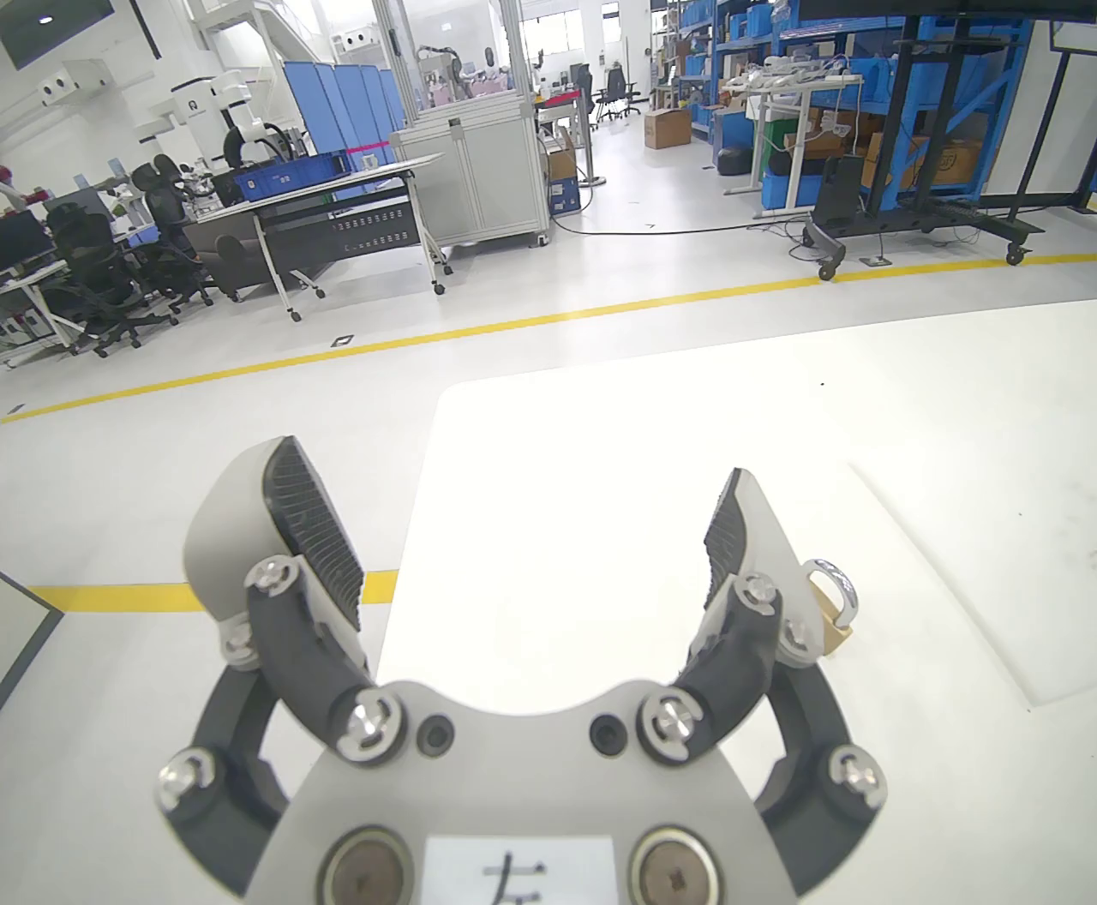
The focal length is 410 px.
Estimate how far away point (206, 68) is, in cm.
293.7
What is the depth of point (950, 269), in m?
1.82
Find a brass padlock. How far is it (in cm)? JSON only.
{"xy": [836, 620], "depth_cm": 22.2}
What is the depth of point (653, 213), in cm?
307.3
